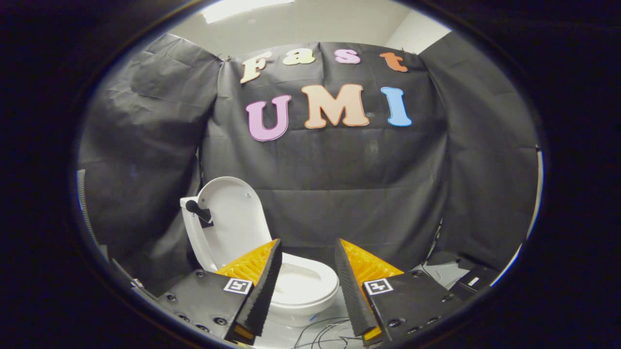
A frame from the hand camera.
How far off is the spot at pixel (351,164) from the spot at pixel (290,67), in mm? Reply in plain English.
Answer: The distance from the spot at pixel (290,67) to the spot at pixel (351,164) is 809 millimeters.
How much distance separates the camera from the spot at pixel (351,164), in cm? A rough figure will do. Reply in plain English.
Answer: Along the camera's viewing axis, the spot at pixel (351,164) is 79 centimeters out.
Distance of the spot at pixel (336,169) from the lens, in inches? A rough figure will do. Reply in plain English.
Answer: The spot at pixel (336,169) is at a depth of 32 inches.
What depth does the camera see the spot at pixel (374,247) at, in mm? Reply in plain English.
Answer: The z-distance from the camera to the spot at pixel (374,247) is 800 millimeters.
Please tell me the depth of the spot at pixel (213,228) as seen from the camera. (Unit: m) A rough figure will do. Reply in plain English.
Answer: In camera coordinates, the spot at pixel (213,228) has a depth of 0.48 meters.
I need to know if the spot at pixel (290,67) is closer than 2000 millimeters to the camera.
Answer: yes
